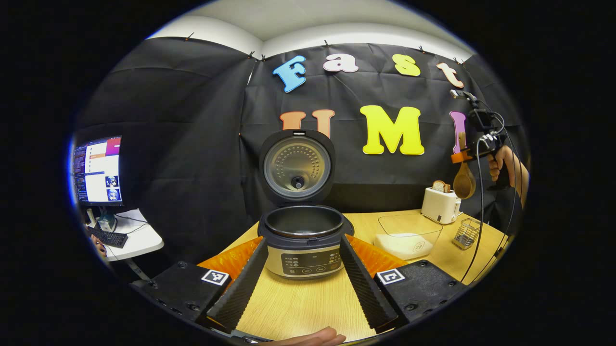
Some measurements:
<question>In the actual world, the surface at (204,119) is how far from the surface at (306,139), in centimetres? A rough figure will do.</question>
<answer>Around 68 cm, point to point.</answer>
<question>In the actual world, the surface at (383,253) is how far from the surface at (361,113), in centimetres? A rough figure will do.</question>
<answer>Around 74 cm, point to point.</answer>
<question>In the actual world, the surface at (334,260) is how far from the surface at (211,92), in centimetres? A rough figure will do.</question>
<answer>Around 105 cm, point to point.</answer>
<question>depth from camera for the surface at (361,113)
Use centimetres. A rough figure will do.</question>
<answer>Its depth is about 67 cm.</answer>
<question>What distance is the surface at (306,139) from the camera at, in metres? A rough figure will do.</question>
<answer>The surface at (306,139) sits about 0.39 m away.</answer>
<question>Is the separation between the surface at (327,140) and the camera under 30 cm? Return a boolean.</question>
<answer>False</answer>
